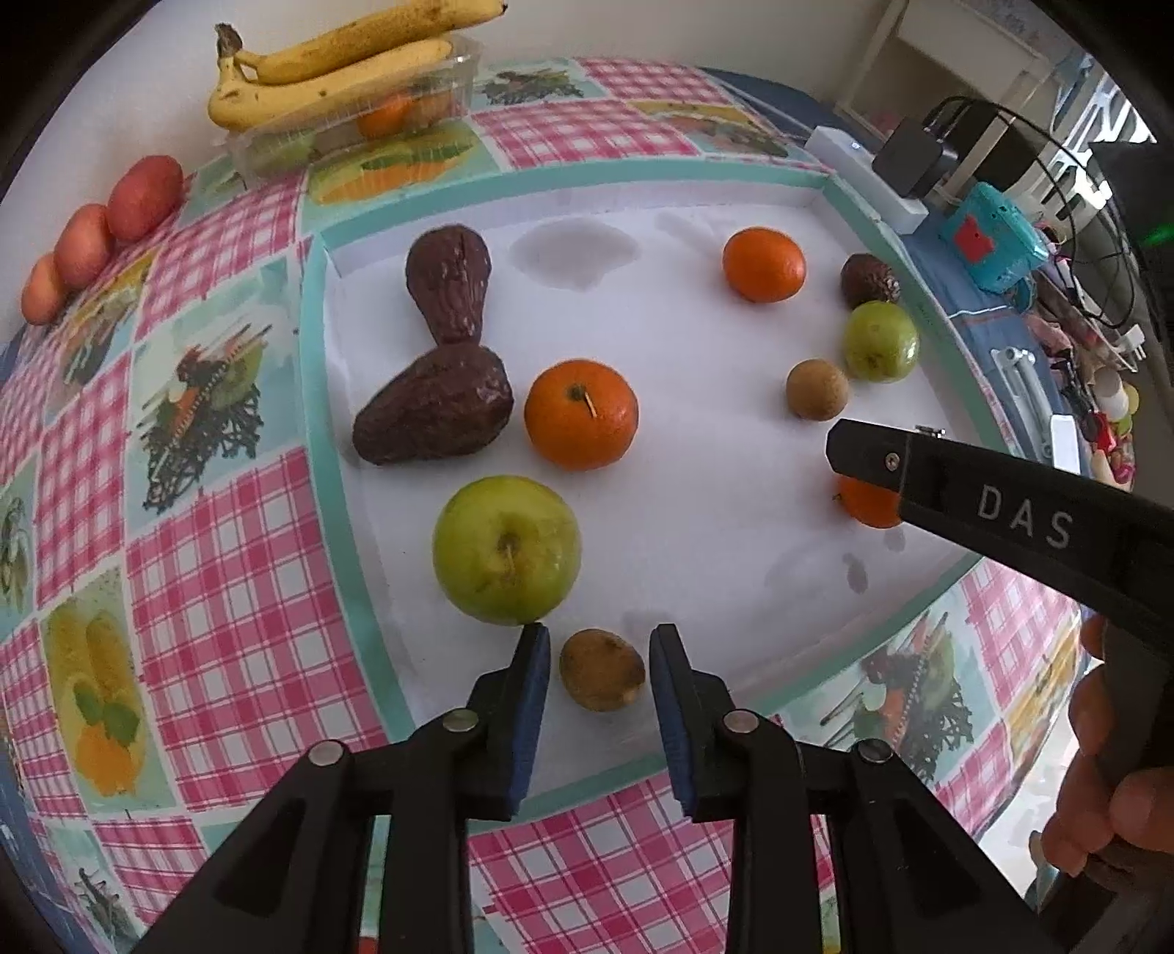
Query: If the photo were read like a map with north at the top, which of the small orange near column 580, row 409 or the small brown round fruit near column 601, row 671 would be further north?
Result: the small orange
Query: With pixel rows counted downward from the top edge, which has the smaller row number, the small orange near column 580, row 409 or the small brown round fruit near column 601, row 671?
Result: the small orange
